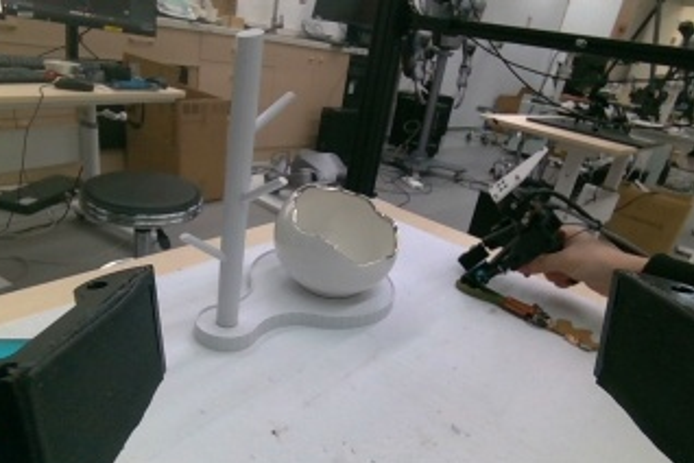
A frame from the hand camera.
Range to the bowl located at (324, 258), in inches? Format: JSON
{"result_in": 18.5}

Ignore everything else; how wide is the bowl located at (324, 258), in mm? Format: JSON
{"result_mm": 135}

